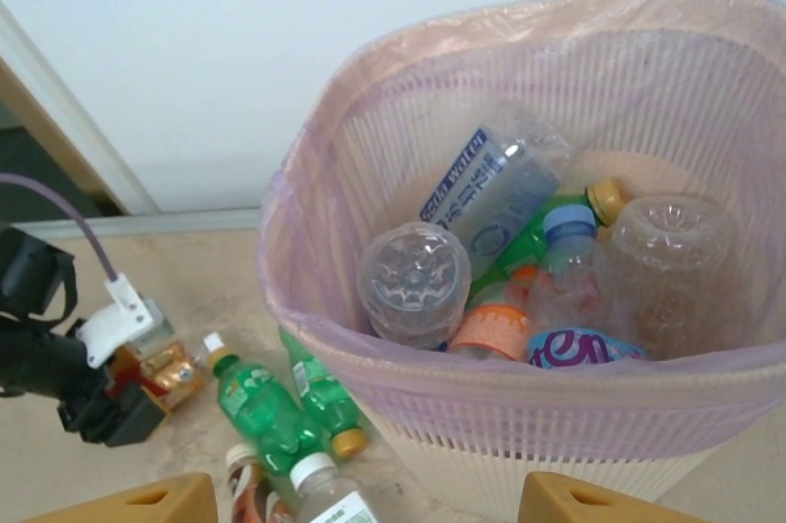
Since the bin seen at (x=665, y=90) won't move, the green bottle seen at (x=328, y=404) must go to the right in the image to meet it.
Best lateral move for the gripper to clear the yellow cap seen at (x=351, y=441): right.
Along the image's vertical axis, the bin seen at (x=665, y=90) is displaced from the green bottle in this direction: up.
the depth move for the green bottle to reach the bin seen at (x=665, y=90), relative to the camera, is closer
In image terms, the vertical direction the bin seen at (x=665, y=90) must move to reach the yellow cap seen at (x=351, y=441) is down.
With the yellow cap seen at (x=351, y=441) as reference, camera depth of the bin seen at (x=665, y=90): closer.
